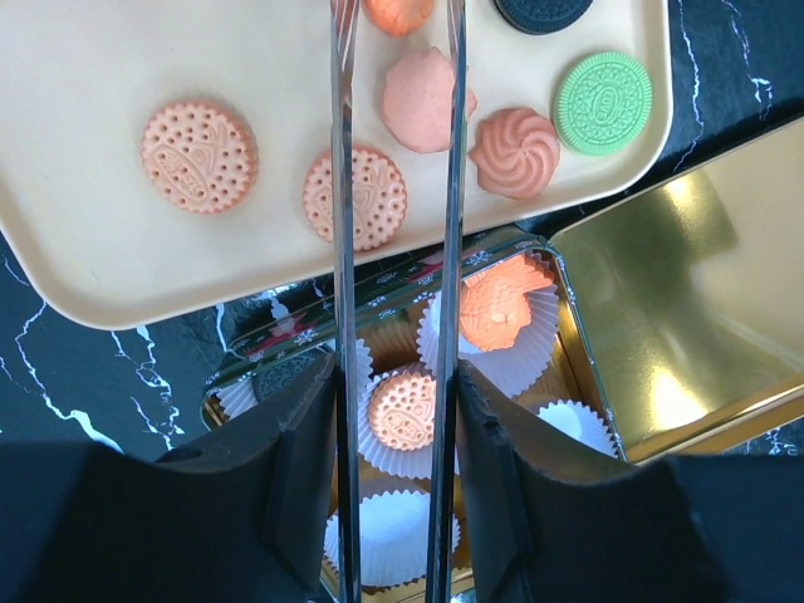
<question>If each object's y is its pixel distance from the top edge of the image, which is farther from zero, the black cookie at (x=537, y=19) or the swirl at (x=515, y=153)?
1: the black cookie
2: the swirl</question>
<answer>2</answer>
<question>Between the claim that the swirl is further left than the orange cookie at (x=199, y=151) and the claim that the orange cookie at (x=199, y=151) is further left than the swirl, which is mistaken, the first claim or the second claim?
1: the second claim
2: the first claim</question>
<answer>2</answer>
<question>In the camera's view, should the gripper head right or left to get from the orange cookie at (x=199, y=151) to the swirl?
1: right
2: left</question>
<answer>1</answer>
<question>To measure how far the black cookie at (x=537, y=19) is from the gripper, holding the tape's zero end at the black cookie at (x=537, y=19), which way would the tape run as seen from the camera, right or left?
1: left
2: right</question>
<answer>1</answer>
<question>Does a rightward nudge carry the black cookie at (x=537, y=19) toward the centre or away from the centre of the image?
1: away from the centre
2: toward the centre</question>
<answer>1</answer>
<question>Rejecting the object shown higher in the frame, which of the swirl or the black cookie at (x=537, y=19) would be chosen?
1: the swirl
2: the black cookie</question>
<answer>1</answer>
